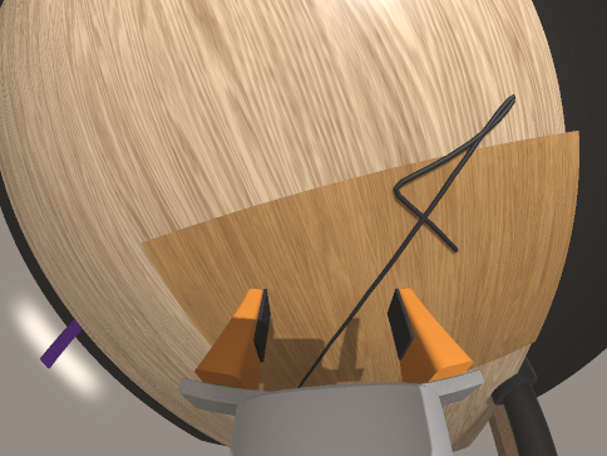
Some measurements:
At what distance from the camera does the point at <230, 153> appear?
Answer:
It's roughly 15.0 cm from the lens.
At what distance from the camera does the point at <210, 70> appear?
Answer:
It's roughly 12.7 cm from the lens.
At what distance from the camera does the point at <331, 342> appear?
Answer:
It's roughly 21.1 cm from the lens.
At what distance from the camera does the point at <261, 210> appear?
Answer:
It's roughly 16.5 cm from the lens.
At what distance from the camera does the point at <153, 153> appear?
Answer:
It's roughly 15.5 cm from the lens.
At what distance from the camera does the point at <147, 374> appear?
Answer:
It's roughly 33.7 cm from the lens.
